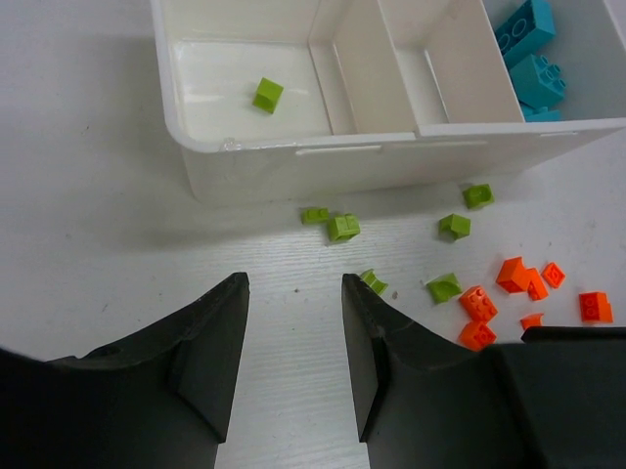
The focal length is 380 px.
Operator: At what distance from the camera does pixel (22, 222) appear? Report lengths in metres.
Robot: 0.207m from the camera.
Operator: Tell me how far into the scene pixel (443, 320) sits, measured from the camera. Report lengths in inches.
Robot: Around 10.7in.
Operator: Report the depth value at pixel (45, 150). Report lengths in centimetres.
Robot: Pixel (45, 150) sits about 22.0cm away.
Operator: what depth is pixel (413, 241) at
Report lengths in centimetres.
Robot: Close to 28.1cm.
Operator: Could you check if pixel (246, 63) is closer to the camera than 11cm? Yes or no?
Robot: No.
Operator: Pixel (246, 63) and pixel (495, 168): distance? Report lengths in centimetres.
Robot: About 20.5cm.
